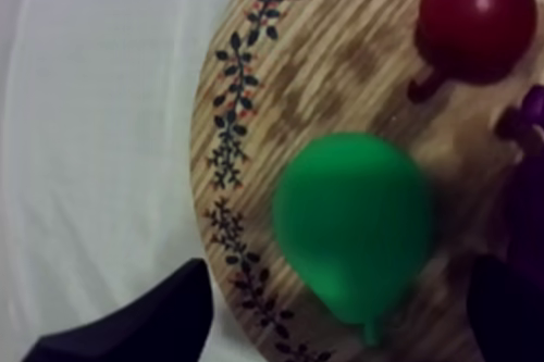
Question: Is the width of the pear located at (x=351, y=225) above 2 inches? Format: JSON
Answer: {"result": true}

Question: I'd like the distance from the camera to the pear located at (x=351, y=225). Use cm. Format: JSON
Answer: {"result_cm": 15.4}

